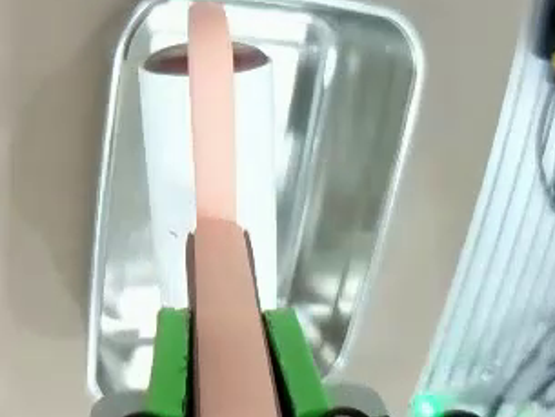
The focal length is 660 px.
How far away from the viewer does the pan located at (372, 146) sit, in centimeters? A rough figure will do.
Approx. 29 cm.

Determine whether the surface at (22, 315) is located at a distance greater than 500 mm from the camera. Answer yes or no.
No.

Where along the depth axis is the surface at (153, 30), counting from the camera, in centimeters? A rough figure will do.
Approx. 26 cm.

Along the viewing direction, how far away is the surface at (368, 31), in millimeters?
Approx. 275 mm.

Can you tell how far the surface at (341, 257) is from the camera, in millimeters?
Approx. 316 mm.

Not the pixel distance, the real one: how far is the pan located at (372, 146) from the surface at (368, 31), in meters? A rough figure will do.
Approx. 0.05 m.

